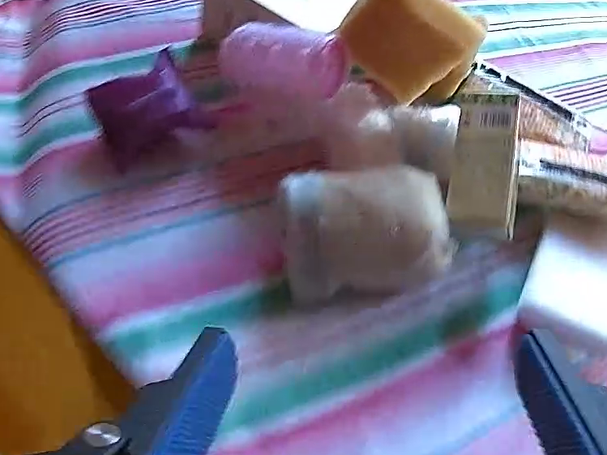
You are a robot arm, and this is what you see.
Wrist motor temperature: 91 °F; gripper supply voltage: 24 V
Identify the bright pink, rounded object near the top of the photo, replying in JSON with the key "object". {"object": "pink roll"}
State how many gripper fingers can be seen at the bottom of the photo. Two fingers
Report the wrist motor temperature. The wrist motor temperature is 91 °F.
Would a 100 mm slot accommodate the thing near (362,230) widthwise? Yes.
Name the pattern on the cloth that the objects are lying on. Multicoloured stripes
